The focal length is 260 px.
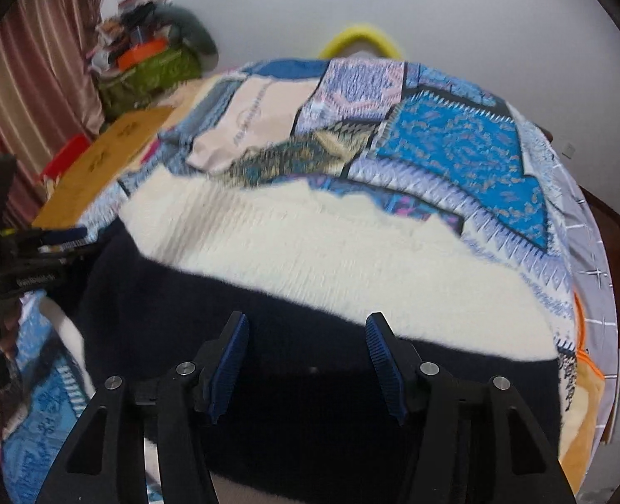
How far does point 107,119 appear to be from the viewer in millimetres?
1108

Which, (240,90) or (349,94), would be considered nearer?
(349,94)

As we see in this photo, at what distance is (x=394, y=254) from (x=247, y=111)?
16.77 inches

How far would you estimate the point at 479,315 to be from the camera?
0.139 meters

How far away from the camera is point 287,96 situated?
0.431 metres

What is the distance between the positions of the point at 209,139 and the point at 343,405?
0.444 metres

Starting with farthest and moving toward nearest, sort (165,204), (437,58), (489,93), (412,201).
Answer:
(437,58), (489,93), (412,201), (165,204)

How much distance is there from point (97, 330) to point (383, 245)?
199 mm

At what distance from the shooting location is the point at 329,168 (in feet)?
0.857

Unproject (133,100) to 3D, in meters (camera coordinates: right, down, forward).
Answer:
(-1.003, -0.876, 1.023)

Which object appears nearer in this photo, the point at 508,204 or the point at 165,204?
the point at 165,204

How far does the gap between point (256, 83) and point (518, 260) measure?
21.91 inches

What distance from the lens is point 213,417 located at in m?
0.060

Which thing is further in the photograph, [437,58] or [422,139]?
[437,58]

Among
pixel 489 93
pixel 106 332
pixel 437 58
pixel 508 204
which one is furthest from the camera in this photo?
pixel 437 58

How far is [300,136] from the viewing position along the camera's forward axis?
1.160 ft

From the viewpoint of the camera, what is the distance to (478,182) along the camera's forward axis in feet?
0.847

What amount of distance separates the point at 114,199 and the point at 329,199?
1.120ft

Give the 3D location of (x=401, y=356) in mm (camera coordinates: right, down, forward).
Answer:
(33, 37, 82)

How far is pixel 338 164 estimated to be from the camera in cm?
26.2

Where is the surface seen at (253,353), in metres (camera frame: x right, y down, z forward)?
(-0.027, 0.050, 0.117)

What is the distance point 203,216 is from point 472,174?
0.987 feet

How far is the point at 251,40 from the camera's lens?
1033 millimetres
